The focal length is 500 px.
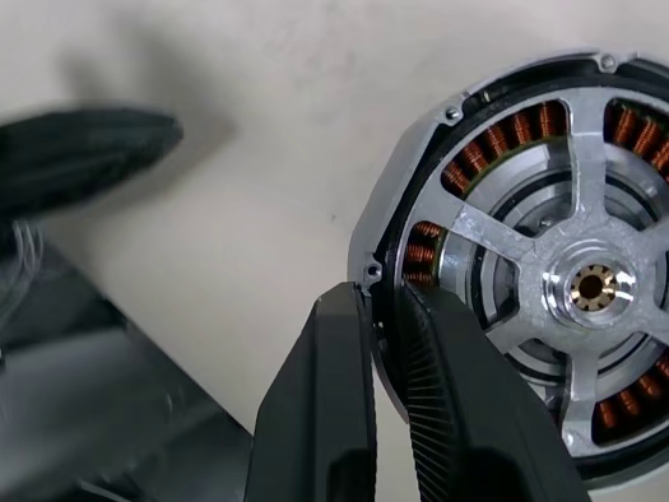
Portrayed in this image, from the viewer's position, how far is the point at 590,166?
3.57 inches

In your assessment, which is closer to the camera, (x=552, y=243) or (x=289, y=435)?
(x=289, y=435)

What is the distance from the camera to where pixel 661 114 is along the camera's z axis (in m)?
0.092

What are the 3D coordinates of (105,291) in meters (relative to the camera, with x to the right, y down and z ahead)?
(-0.093, 0.016, 0.201)

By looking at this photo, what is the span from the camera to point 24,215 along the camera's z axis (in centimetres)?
16.9

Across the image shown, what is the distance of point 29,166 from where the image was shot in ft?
0.522

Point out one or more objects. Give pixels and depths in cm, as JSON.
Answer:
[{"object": "motor housing", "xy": [556, 279], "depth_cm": 9.3}, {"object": "silver spoked rotor", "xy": [594, 286], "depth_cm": 9.3}]

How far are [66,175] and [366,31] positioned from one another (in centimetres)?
11.9

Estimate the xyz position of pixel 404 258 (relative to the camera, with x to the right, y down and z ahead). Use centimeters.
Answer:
(1.3, 0.1, 9.7)

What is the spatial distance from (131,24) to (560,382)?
0.213 metres

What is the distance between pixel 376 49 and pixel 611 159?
0.115 meters

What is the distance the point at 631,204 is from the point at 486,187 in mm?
27

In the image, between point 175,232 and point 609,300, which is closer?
point 609,300

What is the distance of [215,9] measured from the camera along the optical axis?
205mm

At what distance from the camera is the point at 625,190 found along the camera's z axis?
3.78 inches

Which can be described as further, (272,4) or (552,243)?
(272,4)

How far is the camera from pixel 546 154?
0.311 ft

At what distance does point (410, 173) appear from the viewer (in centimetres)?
9.5
